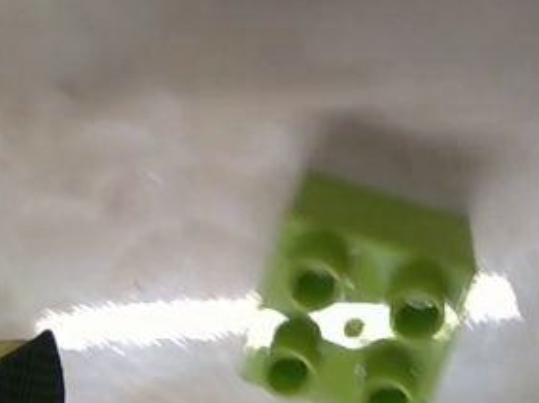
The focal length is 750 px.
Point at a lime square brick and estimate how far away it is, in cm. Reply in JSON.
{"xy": [371, 269], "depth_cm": 11.6}
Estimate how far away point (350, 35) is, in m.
0.126
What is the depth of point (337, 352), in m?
0.119
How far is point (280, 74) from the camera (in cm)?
12.8
